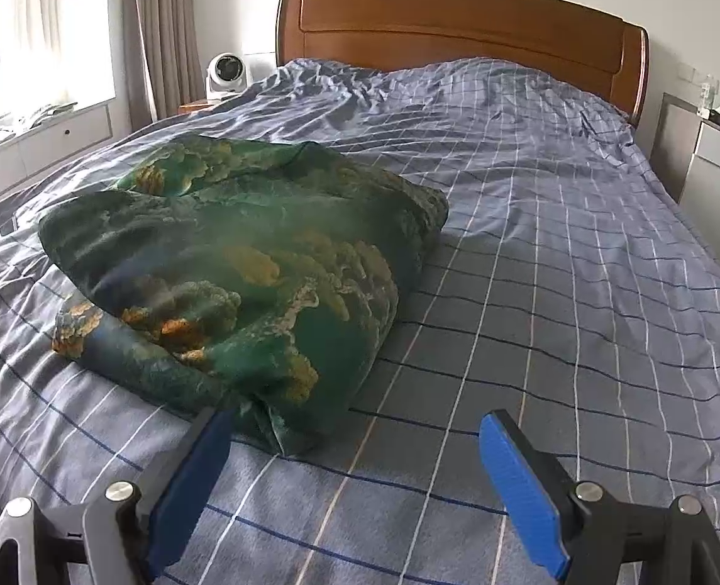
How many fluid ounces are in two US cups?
16 fluid ounces
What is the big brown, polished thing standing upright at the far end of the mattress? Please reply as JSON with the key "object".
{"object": "headboard"}
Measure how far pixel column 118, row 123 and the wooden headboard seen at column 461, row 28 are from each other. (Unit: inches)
about 76.4 inches
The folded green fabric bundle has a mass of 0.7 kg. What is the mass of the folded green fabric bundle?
0.7 kg
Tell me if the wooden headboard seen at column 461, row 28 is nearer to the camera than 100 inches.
yes
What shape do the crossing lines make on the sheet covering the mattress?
The crossing lines form squares and rectangles in a grid.
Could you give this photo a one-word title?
Bedroom
